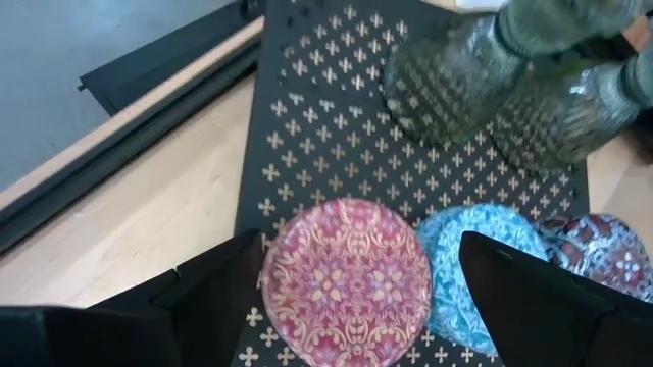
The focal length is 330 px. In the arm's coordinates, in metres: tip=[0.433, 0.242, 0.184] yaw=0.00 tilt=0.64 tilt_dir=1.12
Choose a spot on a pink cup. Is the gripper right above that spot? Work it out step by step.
Pink cup: pixel (347, 280)
Where the gripper would land: (350, 245)
Offset right in the image: about -0.001 m
Offset up in the image: about -0.012 m
Image right, in the arm's axes = (cos(yaw), sin(yaw)) = (cos(0.00), sin(0.00)) = (1.000, 0.000)
Image up, in the arm's axes = (-sin(yaw), cos(yaw)) = (0.000, 1.000)
Move = offset right * image right + offset up * image up = -0.001 * (1.000, 0.000) + (-0.012) * (0.000, 1.000) = (-0.001, -0.012) m
New position = tip + move = (0.433, 0.242) + (-0.001, -0.012) = (0.432, 0.230) m
Length of the move = sqrt((-0.001)^2 + (-0.012)^2) = 0.012 m
Lined up (within 0.02 m)? 0.012 < 0.02, so yes
